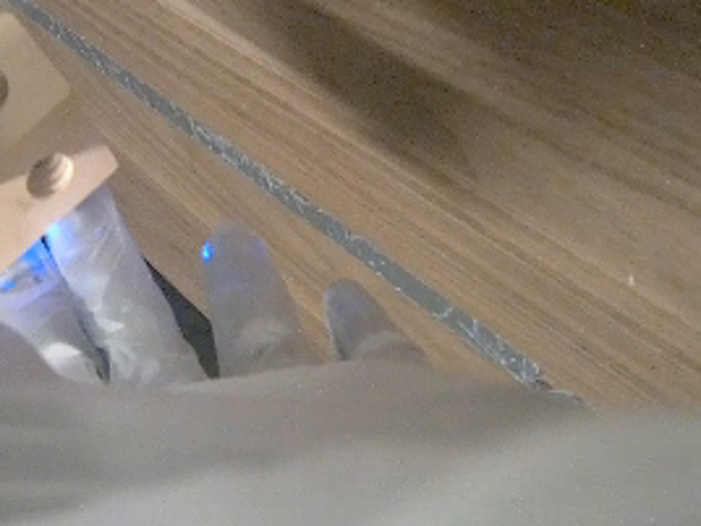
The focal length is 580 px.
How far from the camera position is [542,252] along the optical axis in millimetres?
246

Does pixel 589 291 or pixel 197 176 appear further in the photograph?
pixel 197 176

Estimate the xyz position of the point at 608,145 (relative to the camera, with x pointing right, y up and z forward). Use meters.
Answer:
(0.069, 0.029, 0.206)

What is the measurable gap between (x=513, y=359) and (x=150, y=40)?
0.809 feet

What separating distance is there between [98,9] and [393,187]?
0.718 feet

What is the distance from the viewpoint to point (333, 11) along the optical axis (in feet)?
0.781

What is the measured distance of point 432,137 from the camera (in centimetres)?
24.6

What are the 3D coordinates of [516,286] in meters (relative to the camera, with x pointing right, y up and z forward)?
(0.061, -0.011, 0.266)

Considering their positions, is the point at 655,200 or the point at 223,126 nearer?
the point at 655,200

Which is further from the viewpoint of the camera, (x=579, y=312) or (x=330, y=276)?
(x=330, y=276)

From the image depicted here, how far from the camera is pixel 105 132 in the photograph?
0.463 metres

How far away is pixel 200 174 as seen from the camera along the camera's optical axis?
0.395m

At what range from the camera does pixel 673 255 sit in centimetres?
21.5

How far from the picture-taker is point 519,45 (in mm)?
204

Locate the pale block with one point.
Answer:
(11, 147)

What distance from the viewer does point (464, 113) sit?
23.0 cm

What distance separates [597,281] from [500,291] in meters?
0.041

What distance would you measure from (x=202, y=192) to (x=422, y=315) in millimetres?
176
